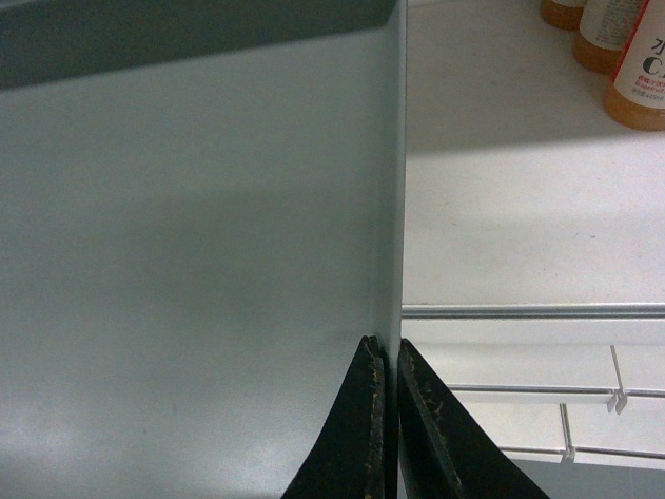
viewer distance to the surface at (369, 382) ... 3 in
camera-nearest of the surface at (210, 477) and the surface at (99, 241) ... the surface at (210, 477)
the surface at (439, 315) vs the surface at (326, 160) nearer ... the surface at (326, 160)
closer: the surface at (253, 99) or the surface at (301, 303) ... the surface at (301, 303)
